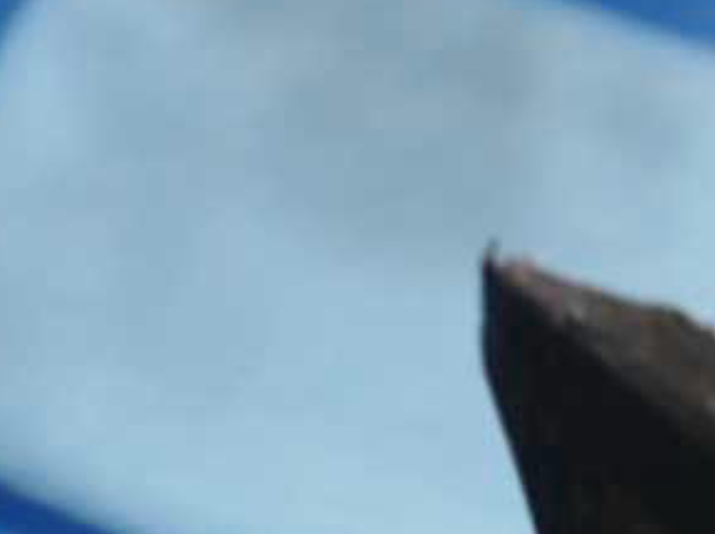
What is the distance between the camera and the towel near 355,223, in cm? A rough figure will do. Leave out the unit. 31
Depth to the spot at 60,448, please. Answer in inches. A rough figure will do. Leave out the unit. 11
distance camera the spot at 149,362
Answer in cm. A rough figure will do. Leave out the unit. 29
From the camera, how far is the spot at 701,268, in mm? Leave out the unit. 299
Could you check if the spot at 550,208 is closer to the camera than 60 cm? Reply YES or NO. YES
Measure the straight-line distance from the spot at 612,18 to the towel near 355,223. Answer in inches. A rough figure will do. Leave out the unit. 3
